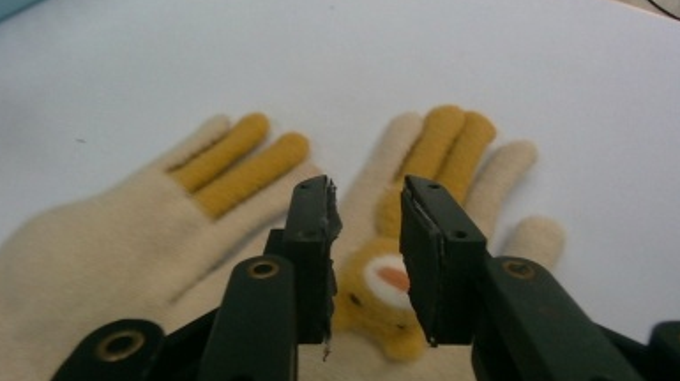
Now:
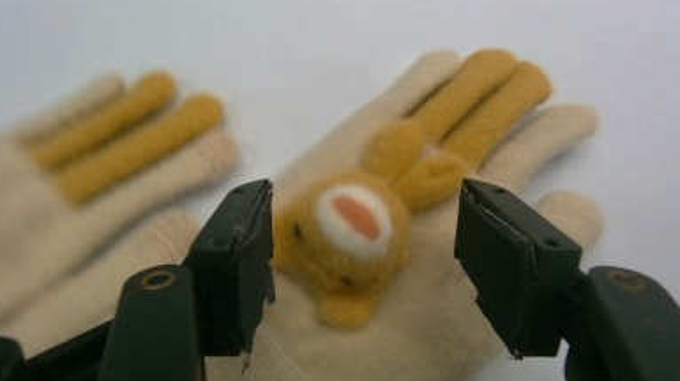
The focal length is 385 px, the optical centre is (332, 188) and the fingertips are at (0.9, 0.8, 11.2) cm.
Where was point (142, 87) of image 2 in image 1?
[245, 126]
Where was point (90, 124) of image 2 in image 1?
[212, 155]
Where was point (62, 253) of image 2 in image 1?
[207, 253]
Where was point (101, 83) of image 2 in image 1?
[214, 124]
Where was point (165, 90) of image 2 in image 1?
[262, 128]
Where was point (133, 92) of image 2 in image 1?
[239, 130]
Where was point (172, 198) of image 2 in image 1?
[280, 214]
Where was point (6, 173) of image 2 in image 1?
[164, 193]
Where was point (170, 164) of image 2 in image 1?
[276, 187]
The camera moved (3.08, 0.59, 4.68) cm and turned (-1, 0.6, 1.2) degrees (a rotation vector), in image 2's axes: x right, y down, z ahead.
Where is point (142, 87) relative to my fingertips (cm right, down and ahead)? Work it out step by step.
Same point in image 1: (245, 126)
Lens distortion: small
Corrected for the turn = (245, 126) rotated by (1, -0.6, -1.2) degrees = (239, 121)
Shift in x = 239 - 142 = 97 px
Pixels from centre = 239 - 332 = -93 px
Depth = (focal length * move right - pixels from centre * move ahead) / shift = (385 * 3.08 - (-93) * 4.68) / 97 = (1185.8 - (-435.24)) / 97 = 1621.04 / 97 = 16.7 cm
Right of the camera = (x - centre x) * depth / focal length = (142 - 332) * 16.7 / 385 = -8.2 cm
Down from the camera = (y - centre y) * depth / focal length = (87 - 188) * 16.7 / 385 = -4.4 cm
Offset = (right, down, depth) - fingertips = (-8.2, -4.4, 16.7) - (0.9, 0.8, 11.2) = (-9.1, -5.2, 5.5) cm
Between the fingers? no
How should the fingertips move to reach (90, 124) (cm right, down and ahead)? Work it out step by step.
Same point in image 1: (212, 155)
Lens distortion: small
Corrected for the turn = (212, 155) rotated by (1, -0.6, -1.2) degrees = (207, 151)
Shift in x = 207 - 90 = 117 px
Pixels from centre = 207 - 332 = -125 px
Depth = (focal length * move right - pixels from centre * move ahead) / shift = (385 * 3.08 - (-125) * 4.68) / 117 = (1185.8 - (-585)) / 117 = 1770.8 / 117 = 15.1 cm
Right of the camera = (x - centre x) * depth / focal length = (90 - 332) * 15.1 / 385 = -9.5 cm
Down from the camera = (y - centre y) * depth / focal length = (124 - 188) * 15.1 / 385 = -2.5 cm
Offset = (right, down, depth) - fingertips = (-9.5, -2.5, 15.1) - (0.9, 0.8, 11.2) = (-10.4, -3.3, 3.9) cm
Between the fingers? no
